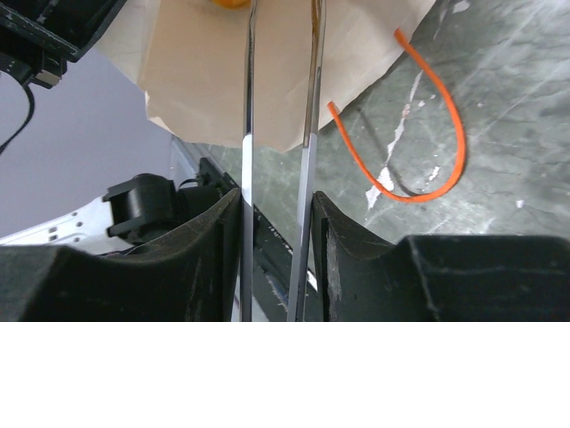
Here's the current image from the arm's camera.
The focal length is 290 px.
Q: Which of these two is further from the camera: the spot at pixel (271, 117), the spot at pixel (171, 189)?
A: the spot at pixel (171, 189)
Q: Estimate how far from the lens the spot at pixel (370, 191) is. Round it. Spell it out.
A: twenty-four centimetres
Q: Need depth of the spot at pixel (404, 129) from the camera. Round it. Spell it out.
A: twenty-one centimetres
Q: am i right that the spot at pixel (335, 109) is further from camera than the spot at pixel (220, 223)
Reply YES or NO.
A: YES
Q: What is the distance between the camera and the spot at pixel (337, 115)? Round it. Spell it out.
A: twenty-four centimetres
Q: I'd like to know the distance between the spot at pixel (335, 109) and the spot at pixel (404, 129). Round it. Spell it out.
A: six centimetres
